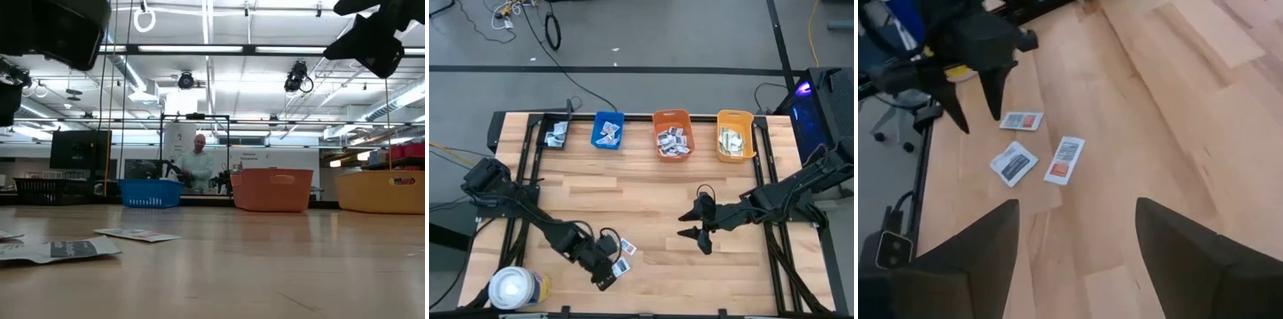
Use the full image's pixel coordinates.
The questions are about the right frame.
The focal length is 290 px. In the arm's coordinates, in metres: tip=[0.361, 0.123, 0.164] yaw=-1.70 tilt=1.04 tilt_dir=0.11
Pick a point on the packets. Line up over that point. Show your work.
Packets: pixel (1014, 163)
Where the gripper would land: (1142, 298)
Error right in the image ≈ -0.133 m
Error up in the image ≈ 0.167 m
Image right, in the arm's axes = (cos(yaw), sin(yaw)) = (cos(-1.70), sin(-1.70)) = (-0.129, -0.992)
Image up, in the arm's axes = (-sin(yaw), cos(yaw)) = (0.992, -0.129)
Move = error right × image right + error up × image up = -0.133 × (-0.129, -0.992) + 0.167 × (0.992, -0.129) = (0.183, 0.110) m
Target = tip + move = (0.361, 0.123) + (0.183, 0.110) = (0.544, 0.233) m
Length of the move = √(0.183² + 0.110²) = 0.214 m
Lined up before moving (within 0.02 m)? 0.214 ≥ 0.02, so no
